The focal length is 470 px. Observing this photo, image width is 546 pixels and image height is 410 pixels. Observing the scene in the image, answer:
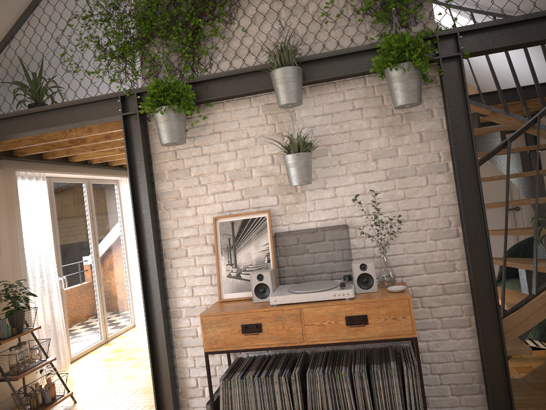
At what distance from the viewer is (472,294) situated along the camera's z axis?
299 centimetres

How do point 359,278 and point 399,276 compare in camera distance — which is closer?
point 359,278

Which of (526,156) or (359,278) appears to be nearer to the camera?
(359,278)

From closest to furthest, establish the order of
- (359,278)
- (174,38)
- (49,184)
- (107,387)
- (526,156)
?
(359,278) → (174,38) → (526,156) → (107,387) → (49,184)

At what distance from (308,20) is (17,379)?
3669mm

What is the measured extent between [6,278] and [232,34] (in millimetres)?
3267

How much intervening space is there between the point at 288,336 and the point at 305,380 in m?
0.39

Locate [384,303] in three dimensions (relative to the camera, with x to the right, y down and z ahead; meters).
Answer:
(0.63, 0.67, 2.68)

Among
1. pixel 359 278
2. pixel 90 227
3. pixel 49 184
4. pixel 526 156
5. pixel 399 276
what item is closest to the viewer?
pixel 359 278

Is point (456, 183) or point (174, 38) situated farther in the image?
point (174, 38)

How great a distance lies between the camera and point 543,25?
2.92 metres

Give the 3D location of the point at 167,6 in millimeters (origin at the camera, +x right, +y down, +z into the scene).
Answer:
(-759, -1282, 3403)

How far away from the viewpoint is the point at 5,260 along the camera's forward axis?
4587 millimetres

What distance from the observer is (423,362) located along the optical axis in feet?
10.1

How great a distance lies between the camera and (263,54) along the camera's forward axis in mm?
3314

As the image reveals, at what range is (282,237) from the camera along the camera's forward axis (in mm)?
3254

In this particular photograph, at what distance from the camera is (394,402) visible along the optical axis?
268 centimetres

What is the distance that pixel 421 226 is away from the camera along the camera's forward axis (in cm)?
309

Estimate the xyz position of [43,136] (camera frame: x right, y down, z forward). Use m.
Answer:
(-2.05, -0.43, 4.22)

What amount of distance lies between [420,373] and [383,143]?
142 centimetres

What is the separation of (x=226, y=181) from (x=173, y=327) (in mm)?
1127

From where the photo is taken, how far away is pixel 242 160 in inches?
131

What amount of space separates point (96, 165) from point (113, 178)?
83 cm
